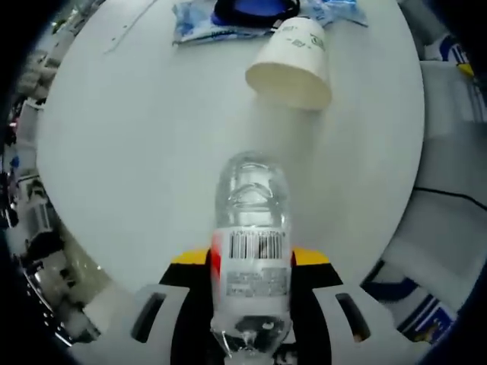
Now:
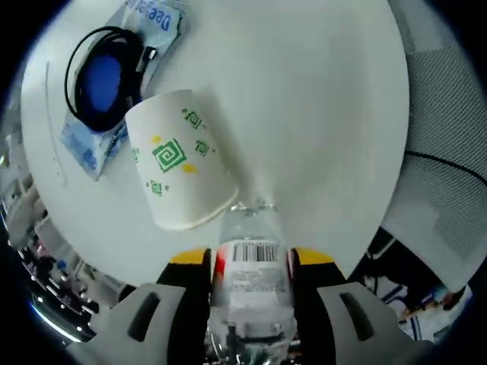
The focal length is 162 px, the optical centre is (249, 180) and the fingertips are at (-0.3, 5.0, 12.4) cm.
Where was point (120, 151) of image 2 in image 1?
[224, 42]
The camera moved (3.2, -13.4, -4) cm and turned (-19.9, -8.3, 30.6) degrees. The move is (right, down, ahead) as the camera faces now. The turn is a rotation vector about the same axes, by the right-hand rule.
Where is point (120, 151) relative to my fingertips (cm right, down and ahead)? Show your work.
Match in image 1: (224, 42)
Lens distortion: too large to triangulate
Depth: about 13.6 cm
Right of the camera: about -14.5 cm
Down from the camera: about -3.3 cm
Offset = (right, down, depth) - fingertips = (-14.5, -3.3, 13.6) - (-0.3, 5.0, 12.4) = (-14.2, -8.3, 1.2) cm
Would the fingertips close on that exact spot? no
